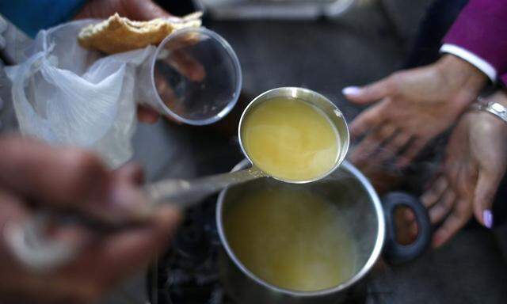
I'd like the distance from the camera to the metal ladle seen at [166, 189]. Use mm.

428

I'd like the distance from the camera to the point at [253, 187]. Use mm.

705

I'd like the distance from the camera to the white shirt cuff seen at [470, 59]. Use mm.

776

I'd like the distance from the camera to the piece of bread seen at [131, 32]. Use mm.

642

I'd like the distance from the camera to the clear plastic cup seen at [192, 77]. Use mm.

743

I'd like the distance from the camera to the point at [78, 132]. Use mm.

651

